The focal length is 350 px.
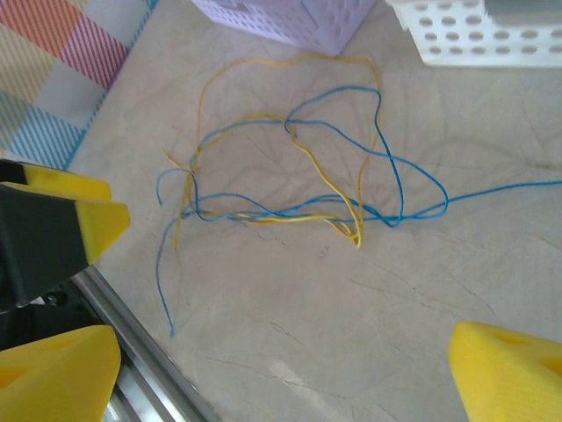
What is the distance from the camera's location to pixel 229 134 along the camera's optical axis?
38.6 cm

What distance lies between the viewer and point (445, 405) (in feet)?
0.673

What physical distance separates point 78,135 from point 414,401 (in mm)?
673

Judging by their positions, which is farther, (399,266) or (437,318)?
(399,266)

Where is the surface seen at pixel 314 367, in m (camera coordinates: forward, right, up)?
(0.255, 0.028, -0.115)

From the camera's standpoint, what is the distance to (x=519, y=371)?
0.221 feet

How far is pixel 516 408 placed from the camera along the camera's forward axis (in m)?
0.069

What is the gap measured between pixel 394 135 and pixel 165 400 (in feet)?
1.030

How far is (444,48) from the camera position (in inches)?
9.74

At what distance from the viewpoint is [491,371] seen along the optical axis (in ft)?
0.251

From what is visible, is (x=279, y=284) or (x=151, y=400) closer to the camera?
(x=279, y=284)

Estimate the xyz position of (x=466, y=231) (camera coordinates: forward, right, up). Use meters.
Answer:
(0.227, 0.126, -0.013)

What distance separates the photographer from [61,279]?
0.176m

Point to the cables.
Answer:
(290, 188)

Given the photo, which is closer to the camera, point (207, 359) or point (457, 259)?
point (457, 259)

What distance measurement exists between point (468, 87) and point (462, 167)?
6.4cm

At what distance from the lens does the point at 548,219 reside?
0.673ft

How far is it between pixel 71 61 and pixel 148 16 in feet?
0.558
